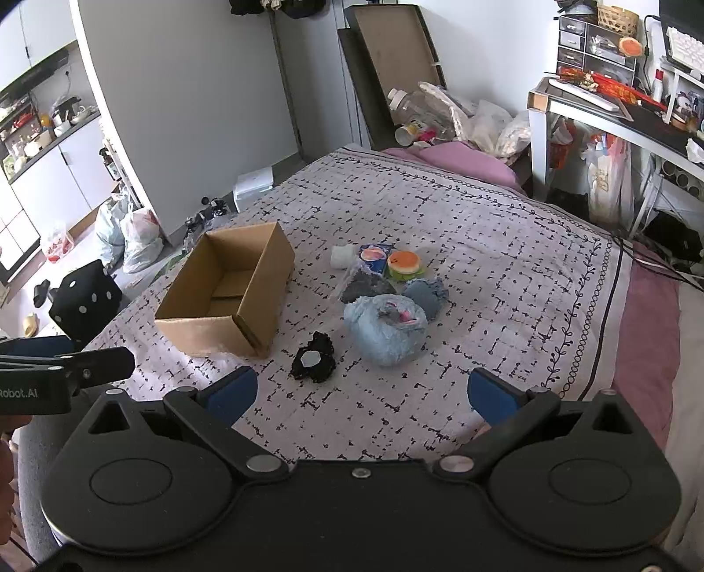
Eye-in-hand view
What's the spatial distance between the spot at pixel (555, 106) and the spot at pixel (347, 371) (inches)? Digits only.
23.0
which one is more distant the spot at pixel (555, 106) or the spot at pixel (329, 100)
spot at pixel (329, 100)
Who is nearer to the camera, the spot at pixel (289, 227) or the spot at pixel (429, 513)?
spot at pixel (429, 513)
